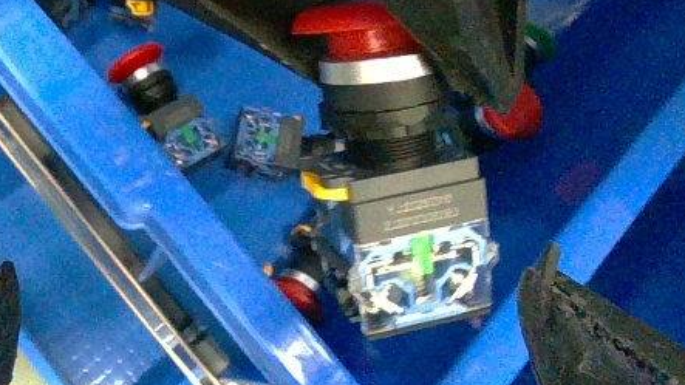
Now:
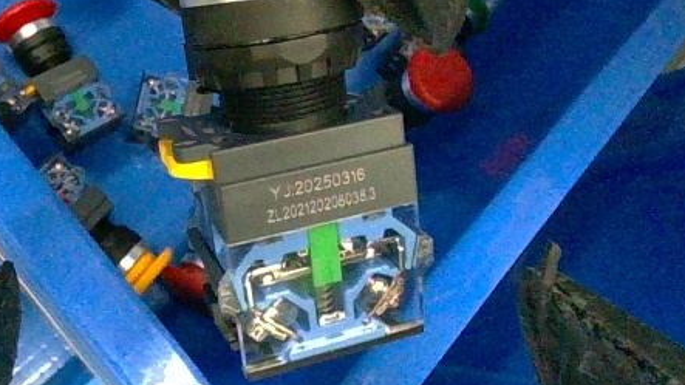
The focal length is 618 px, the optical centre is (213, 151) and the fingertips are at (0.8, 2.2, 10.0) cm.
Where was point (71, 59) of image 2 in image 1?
[179, 97]
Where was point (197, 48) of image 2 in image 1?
[336, 112]
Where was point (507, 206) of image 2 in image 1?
[582, 226]
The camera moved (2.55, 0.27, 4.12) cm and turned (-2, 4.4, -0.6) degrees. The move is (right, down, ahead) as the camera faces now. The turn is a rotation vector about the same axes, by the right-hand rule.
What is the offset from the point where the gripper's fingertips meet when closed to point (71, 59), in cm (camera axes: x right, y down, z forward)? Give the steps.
Match in image 1: (179, 97)
Lens distortion: small
Corrected for the turn = (179, 97) rotated by (2, -4.4, 0.6) degrees = (132, 74)
Disparity in x = 132 − 71 = 61 px
Pixels from centre = 132 − 213 = -81 px
Depth = (focal length × move right − pixels from centre × move ahead) / disparity = (618 × 2.55 − (-81) × 4.12) / 61 = (1575.9 − (-333.72)) / 61 = 1909.62 / 61 = 31.3 cm
Right of the camera = (x − centre x) × depth / focal length = (71 − 213) × 31.3 / 618 = -7.2 cm
Down from the camera = (y − centre y) × depth / focal length = (59 − 151) × 31.3 / 618 = -4.7 cm
From the fingertips = (right, down, depth) − fingertips = (-7.2, -4.7, 31.3) − (0.8, 2.2, 10.0) = (-8.0, -6.9, 21.3) cm
Is that point where the fingertips would close? no
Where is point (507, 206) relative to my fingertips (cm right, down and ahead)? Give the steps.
Match in image 1: (582, 226)
Lens distortion: small, but the point shifts too little to triangulate reliably
Depth by eye ≈ 19.1 cm
Right of the camera = (x − centre x) × depth / focal length = (507 − 213) × 19.1 / 618 = 9.1 cm
Down from the camera = (y − centre y) × depth / focal length = (206 − 151) × 19.1 / 618 = 1.7 cm
From the fingertips = (right, down, depth) − fingertips = (9.1, 1.7, 19.1) − (0.8, 2.2, 10.0) = (8.3, -0.5, 9.1) cm
Is that point where the fingertips would close? no
